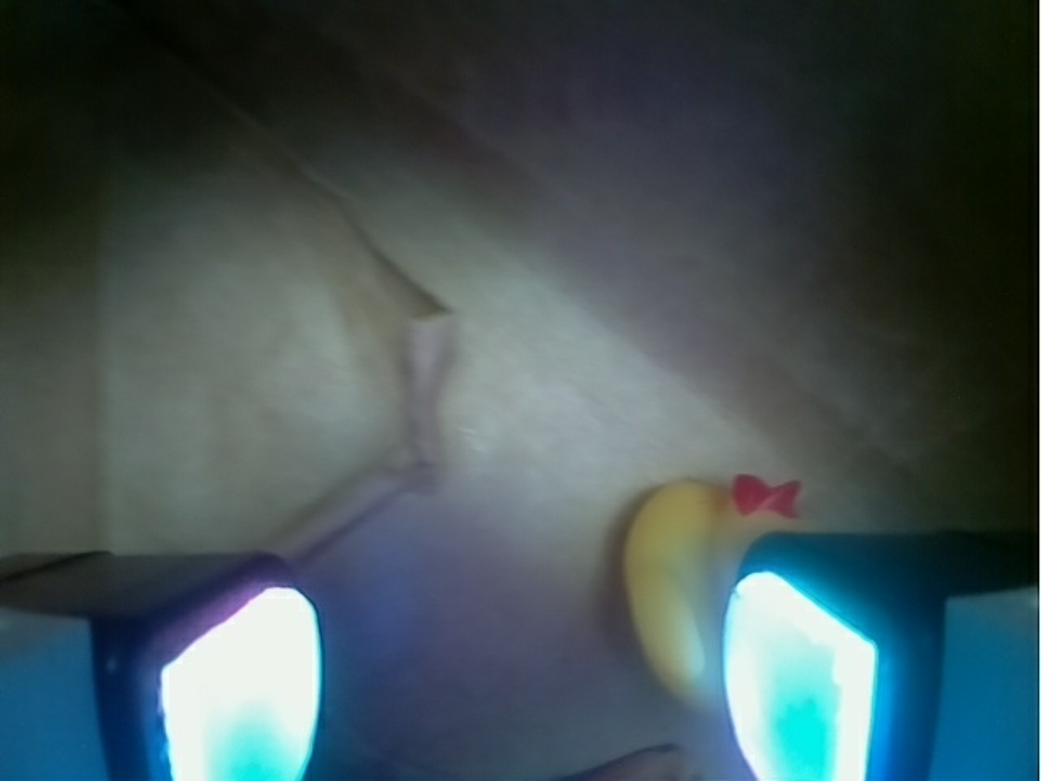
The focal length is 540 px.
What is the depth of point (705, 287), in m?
0.094
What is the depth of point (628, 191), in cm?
9.3
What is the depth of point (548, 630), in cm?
8.8
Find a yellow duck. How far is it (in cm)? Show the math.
Pixel: (692, 532)
Opposite edges: (652, 671), (728, 488)
Size in pixels = sqrt((728 - 652)**2 + (671 - 488)**2) = 198 px
Actual size ~ 3.4 cm
Distance from the camera = focal length * actual size / size in pixels = 540 * 3.4 / 198 = 9.3 cm
